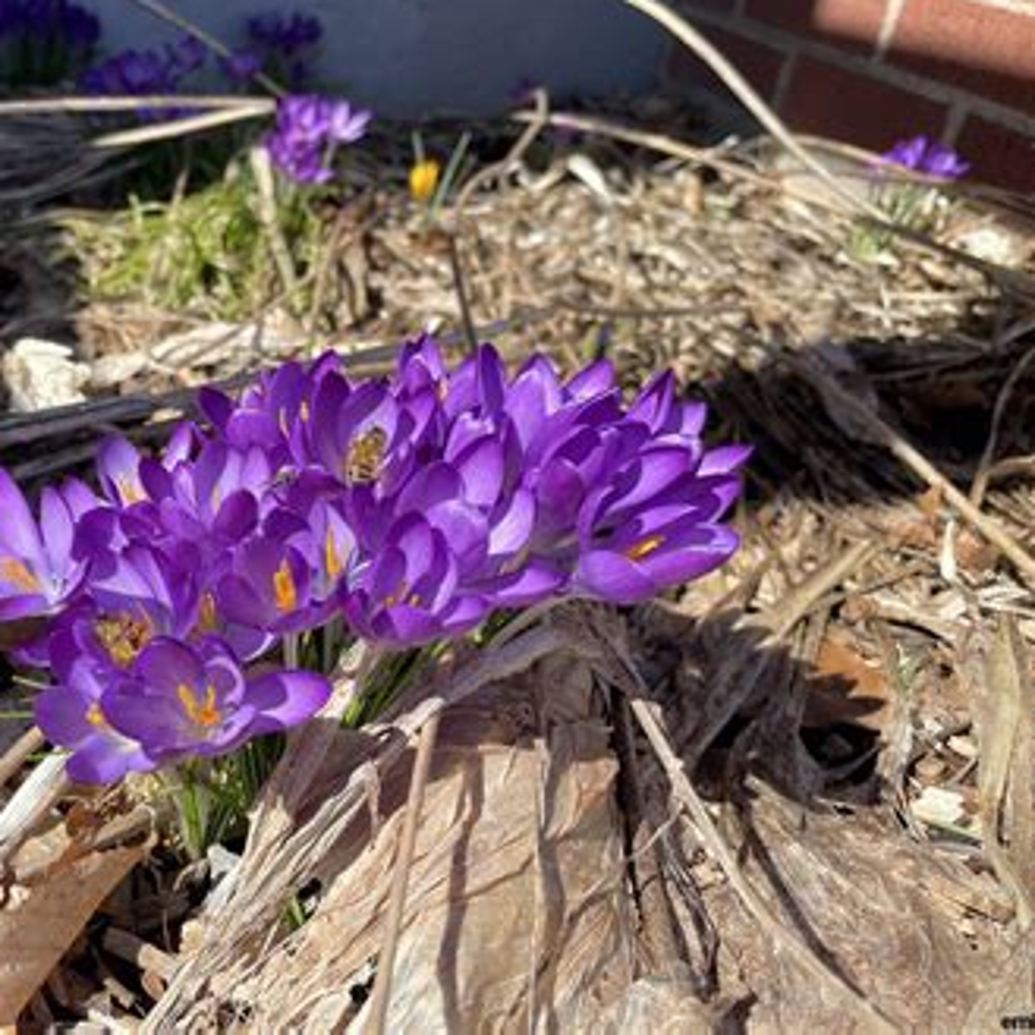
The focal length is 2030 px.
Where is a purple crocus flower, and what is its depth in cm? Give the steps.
Pixel: (206, 699)
Edges: (102, 703), (328, 693)
Span in the image = √((328 - 102)² + (703 - 693)²) = 226 px
Real span ≈ 4.7 cm
Depth = focal length · real span / span in the image = 2030 · 4.7 / 226 = 42.2 cm
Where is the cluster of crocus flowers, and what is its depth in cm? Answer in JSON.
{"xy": [331, 536], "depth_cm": 43.5}
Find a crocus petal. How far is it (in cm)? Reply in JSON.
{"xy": [11, 511], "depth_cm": 45.9}
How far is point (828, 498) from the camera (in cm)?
67.0
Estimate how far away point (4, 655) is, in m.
0.566
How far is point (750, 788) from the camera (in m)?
0.525
